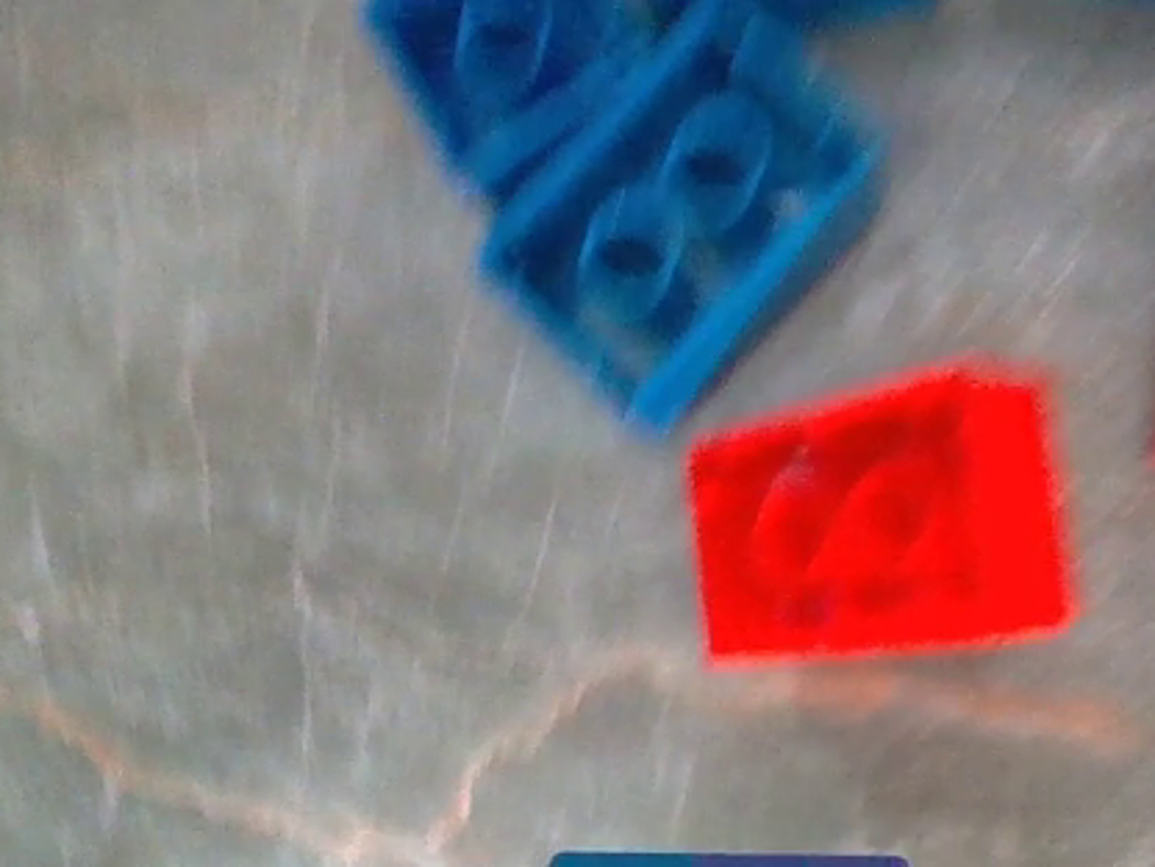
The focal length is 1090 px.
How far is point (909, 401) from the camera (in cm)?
13.0
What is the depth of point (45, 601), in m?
0.180
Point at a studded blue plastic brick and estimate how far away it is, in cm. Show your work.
Location: (723, 182)
Endpoints: (555, 341), (818, 77)
Span in pixels = √((818 − 555)² + (341 − 77)²) = 373 px
Actual span ≈ 4.8 cm
Depth = focal length × actual span / span in pixels = 1090 × 4.8 / 373 = 14.0 cm
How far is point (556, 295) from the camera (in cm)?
14.8
